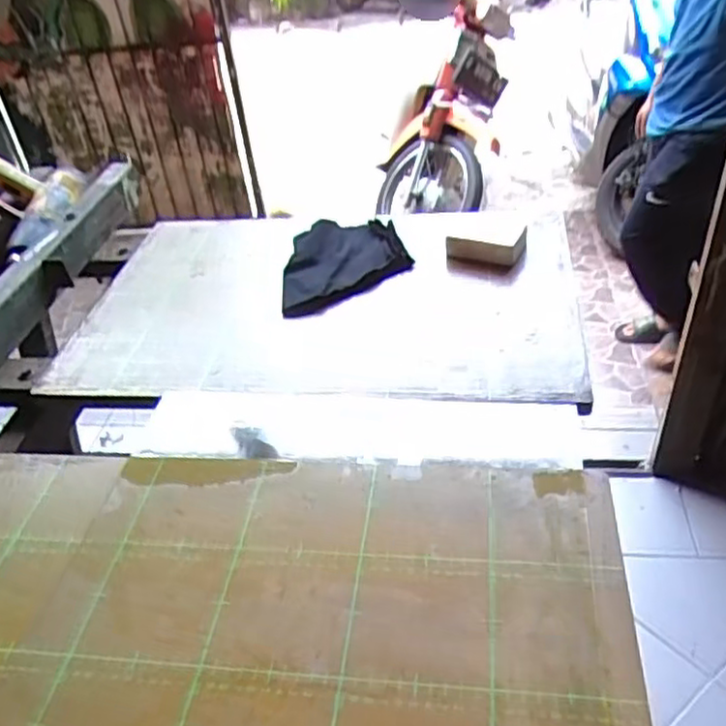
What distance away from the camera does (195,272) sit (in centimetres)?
96.0

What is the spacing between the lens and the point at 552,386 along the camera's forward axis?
0.712m

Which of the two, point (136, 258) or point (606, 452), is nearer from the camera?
point (136, 258)

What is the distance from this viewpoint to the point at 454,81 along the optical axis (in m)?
2.508

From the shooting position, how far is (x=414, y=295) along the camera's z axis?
908mm

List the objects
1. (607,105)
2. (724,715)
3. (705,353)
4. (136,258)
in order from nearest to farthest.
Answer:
(136,258) → (724,715) → (705,353) → (607,105)

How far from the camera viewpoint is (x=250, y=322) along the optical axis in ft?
2.804

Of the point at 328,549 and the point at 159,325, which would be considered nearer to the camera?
the point at 328,549

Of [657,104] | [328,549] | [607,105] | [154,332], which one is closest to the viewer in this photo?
[328,549]

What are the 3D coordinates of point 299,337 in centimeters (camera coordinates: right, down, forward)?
(-7.7, -3.1, 87.0)

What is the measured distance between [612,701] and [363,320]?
532mm

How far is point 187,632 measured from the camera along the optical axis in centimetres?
52.7

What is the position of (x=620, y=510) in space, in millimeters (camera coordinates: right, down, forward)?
(603, 345, 1666)

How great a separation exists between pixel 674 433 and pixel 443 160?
1510mm

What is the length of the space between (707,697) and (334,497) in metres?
1.146

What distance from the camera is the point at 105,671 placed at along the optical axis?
510mm

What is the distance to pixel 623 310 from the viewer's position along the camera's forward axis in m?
2.451

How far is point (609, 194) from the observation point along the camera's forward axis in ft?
8.554

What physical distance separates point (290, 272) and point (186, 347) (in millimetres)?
163

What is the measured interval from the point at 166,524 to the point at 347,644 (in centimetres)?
19.8

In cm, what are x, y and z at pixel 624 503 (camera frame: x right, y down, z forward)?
(61.8, 33.3, 168.3)

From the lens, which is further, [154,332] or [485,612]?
[154,332]

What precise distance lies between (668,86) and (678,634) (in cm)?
120.2
